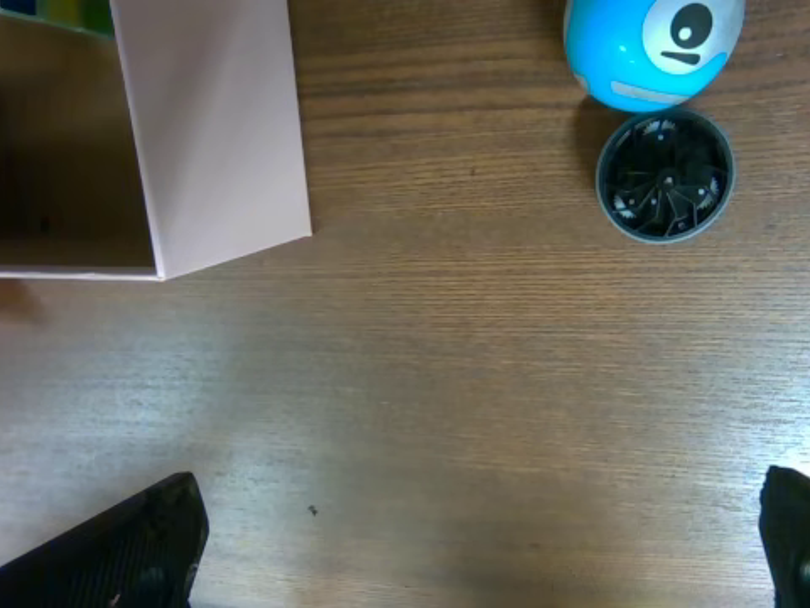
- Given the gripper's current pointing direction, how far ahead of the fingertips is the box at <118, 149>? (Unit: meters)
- Approx. 0.228 meters
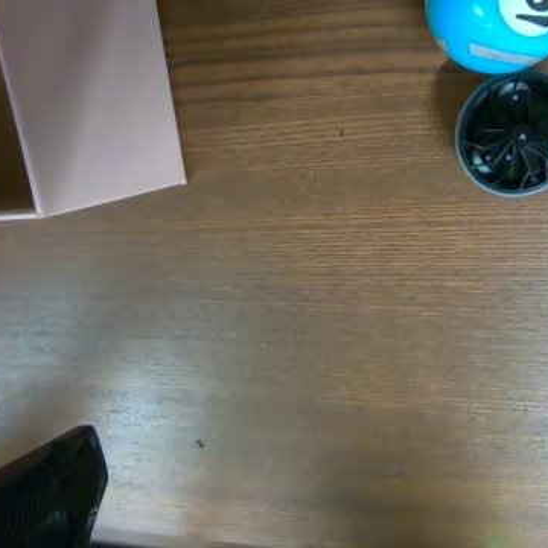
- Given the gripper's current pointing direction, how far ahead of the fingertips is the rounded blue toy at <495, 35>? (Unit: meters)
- Approx. 0.123 meters
